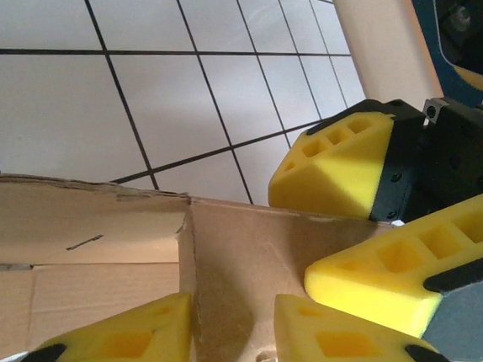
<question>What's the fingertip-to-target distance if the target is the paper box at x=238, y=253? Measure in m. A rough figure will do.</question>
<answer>about 0.02 metres</answer>
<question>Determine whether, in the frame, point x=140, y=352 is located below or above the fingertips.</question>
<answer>below</answer>
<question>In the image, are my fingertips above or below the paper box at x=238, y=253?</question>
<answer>below</answer>
